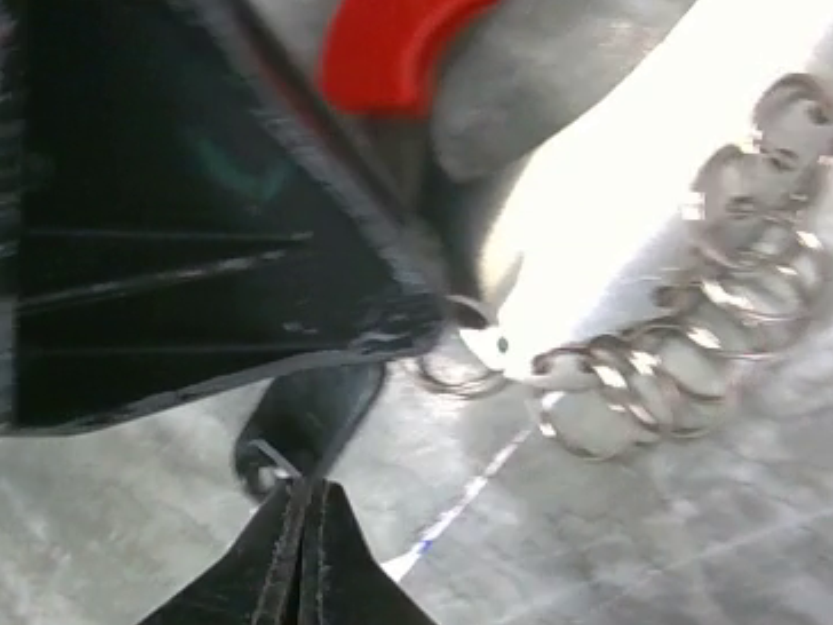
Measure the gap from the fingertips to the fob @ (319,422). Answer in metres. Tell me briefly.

It measures 0.055 m.

